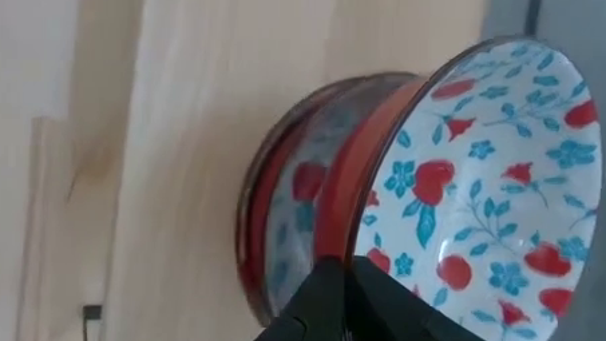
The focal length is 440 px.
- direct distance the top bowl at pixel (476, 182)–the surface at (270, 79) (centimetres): 10.5
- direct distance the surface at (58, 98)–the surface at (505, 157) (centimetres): 28.0
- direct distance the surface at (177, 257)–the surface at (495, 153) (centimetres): 14.0
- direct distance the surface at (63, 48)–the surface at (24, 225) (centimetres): 12.2
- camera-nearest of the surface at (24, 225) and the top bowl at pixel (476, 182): top bowl at pixel (476, 182)
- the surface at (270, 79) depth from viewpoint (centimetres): 21.1
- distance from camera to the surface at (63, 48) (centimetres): 29.6
